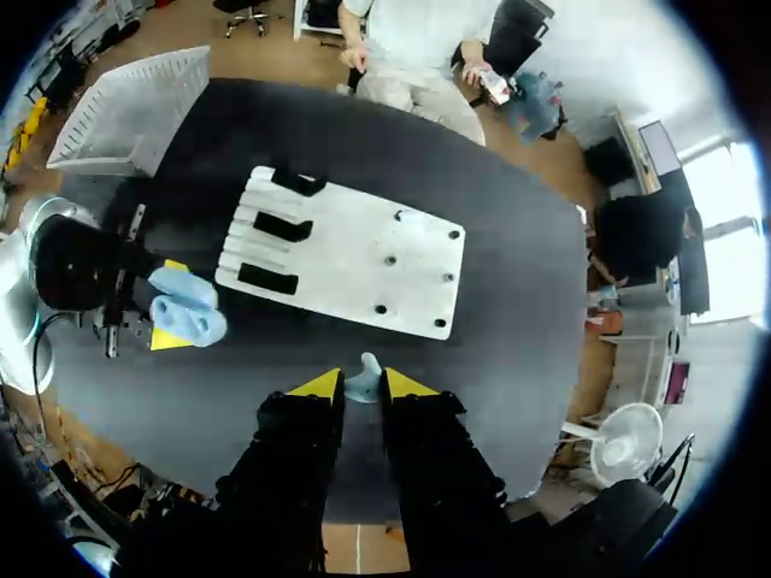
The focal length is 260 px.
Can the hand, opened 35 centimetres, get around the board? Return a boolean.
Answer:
true
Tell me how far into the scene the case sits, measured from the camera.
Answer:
12.4 centimetres
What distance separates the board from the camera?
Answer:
30.3 centimetres
